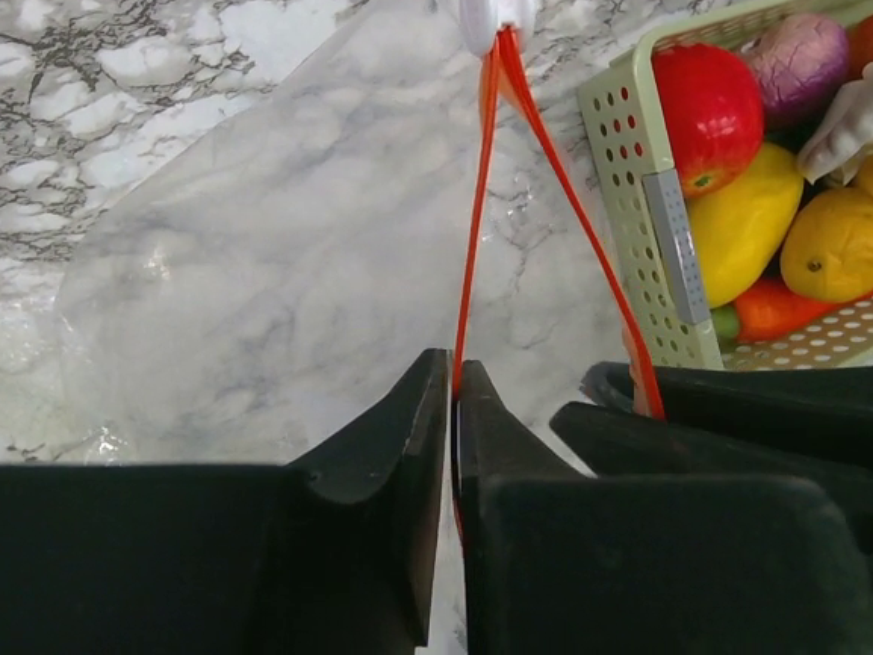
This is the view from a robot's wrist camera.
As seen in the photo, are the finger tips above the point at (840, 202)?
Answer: no
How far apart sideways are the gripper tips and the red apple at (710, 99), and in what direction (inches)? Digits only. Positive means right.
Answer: +4.9
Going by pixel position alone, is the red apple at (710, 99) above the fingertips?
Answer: yes
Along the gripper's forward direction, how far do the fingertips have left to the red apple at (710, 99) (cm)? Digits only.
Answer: 18.4
